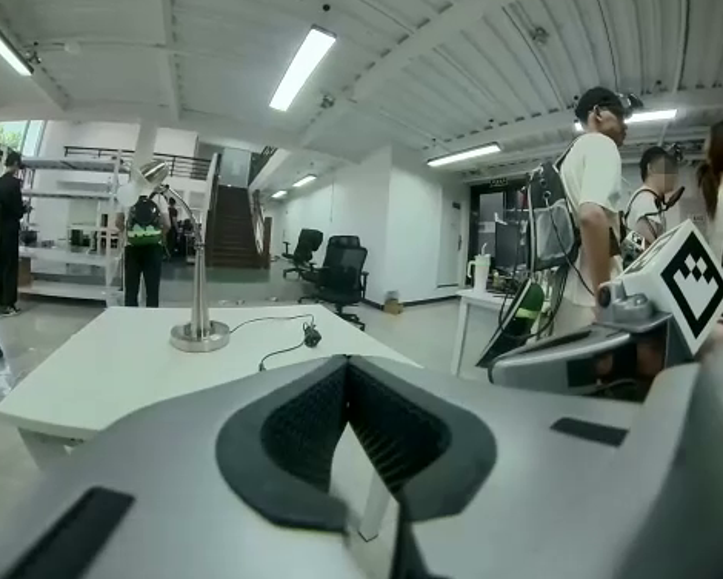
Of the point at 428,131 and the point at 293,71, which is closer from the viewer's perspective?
the point at 293,71

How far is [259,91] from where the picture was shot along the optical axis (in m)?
1.928

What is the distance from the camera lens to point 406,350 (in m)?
2.478

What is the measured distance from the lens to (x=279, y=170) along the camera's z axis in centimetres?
427.4

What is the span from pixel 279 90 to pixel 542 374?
244.7 cm

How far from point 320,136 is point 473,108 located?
226.9 centimetres

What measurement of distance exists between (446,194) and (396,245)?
170.2 centimetres

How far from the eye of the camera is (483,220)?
4591mm

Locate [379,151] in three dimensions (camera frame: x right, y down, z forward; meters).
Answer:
(0.328, -2.275, 3.411)

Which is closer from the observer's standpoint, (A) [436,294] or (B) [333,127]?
(B) [333,127]

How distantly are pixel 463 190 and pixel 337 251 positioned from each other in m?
3.314

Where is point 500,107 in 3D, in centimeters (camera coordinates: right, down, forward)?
(171.1, -204.8, 198.9)

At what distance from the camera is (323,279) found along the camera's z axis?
3.082m

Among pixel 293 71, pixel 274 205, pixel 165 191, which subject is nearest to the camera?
pixel 165 191

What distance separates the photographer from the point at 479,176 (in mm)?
4032

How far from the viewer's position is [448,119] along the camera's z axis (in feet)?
7.997

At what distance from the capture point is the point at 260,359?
501 mm

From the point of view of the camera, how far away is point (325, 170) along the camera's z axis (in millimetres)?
4594

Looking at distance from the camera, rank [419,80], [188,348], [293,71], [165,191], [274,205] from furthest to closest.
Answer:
[274,205] > [419,80] > [293,71] > [188,348] > [165,191]

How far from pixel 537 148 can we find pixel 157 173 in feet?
14.355

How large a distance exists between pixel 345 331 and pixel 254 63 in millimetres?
2625

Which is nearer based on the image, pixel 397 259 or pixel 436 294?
pixel 397 259

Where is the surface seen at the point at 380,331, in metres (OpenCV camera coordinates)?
(0.238, 0.525, 2.898)
